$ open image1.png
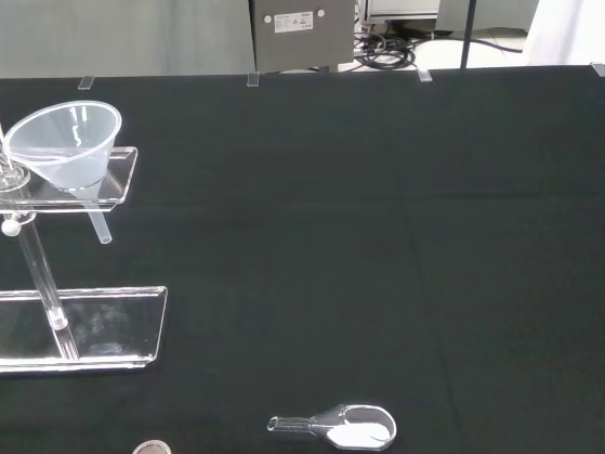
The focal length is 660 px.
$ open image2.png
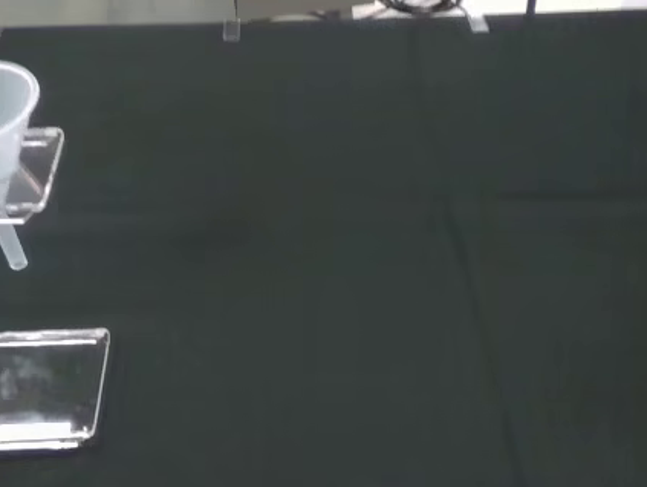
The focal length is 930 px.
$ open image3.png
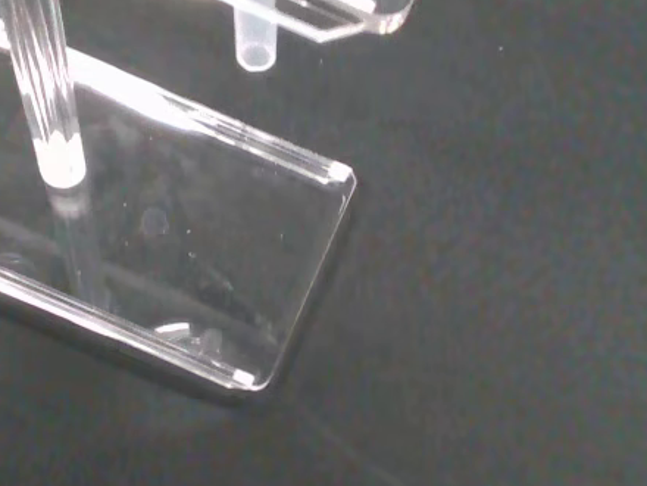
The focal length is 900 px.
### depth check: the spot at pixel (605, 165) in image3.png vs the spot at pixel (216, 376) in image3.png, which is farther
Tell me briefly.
Looks like the spot at pixel (605, 165) in image3.png.

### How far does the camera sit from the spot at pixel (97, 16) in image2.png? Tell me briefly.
179.0 centimeters.

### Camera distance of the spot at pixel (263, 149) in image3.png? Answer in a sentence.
I'd estimate 34.6 centimeters.

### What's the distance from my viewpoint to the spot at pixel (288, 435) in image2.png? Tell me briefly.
60.1 centimeters from the camera.

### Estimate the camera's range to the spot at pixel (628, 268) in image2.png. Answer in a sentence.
The camera is 73.1 centimeters from the spot at pixel (628, 268) in image2.png.

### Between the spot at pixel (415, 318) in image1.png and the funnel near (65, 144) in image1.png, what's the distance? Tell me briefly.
Somewhere around 36.4 centimeters.

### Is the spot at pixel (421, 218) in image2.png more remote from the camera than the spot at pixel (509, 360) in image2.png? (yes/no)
yes

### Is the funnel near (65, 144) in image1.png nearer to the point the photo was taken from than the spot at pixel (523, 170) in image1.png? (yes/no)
yes

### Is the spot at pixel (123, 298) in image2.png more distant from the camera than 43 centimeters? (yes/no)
yes

